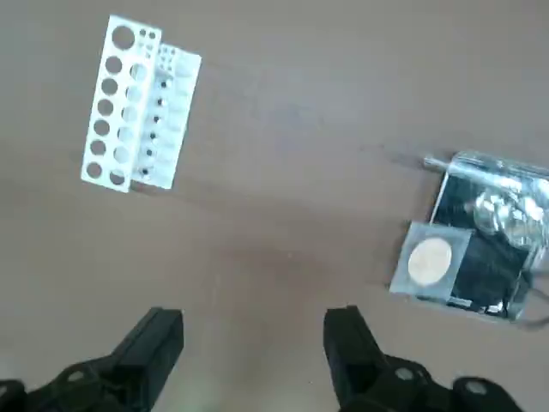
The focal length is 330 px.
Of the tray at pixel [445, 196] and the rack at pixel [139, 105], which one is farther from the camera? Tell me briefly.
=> Farther: the tray
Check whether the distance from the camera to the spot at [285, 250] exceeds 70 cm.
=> Nope
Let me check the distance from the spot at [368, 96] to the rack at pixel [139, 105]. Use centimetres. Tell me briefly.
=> I'd say 34.3 cm.
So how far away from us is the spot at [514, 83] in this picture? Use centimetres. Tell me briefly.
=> 51.4 cm or so.
